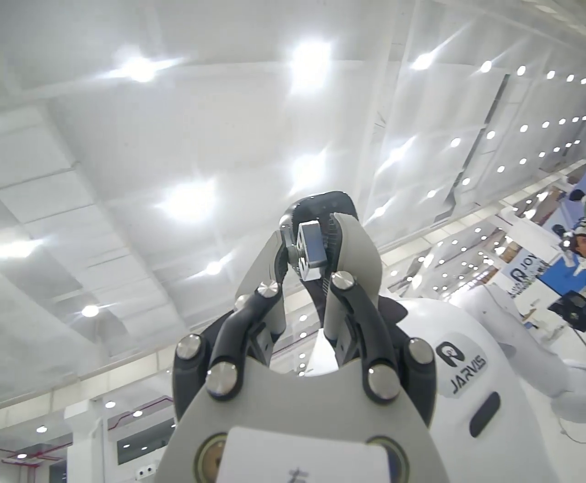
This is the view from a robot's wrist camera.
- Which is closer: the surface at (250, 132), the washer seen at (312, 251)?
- The washer seen at (312, 251)
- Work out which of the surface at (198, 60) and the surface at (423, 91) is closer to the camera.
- The surface at (198, 60)
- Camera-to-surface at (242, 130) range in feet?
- 9.9 ft
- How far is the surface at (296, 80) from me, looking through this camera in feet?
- 9.5 ft
